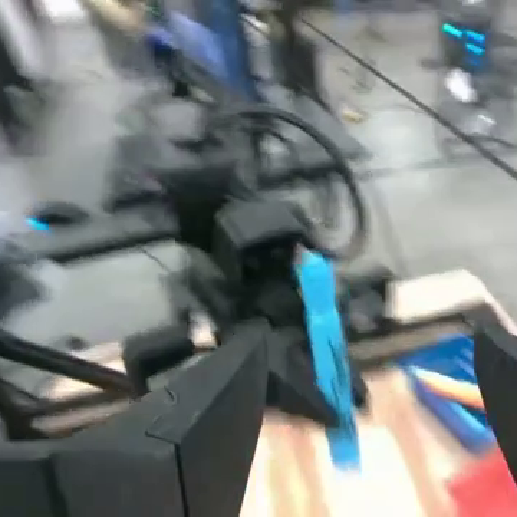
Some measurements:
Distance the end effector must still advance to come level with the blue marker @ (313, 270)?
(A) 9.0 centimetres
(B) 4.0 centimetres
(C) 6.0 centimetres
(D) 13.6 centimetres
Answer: D
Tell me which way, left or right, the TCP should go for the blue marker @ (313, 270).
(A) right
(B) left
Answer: B
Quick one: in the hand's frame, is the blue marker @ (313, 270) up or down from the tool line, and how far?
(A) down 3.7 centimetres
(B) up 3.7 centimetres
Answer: A
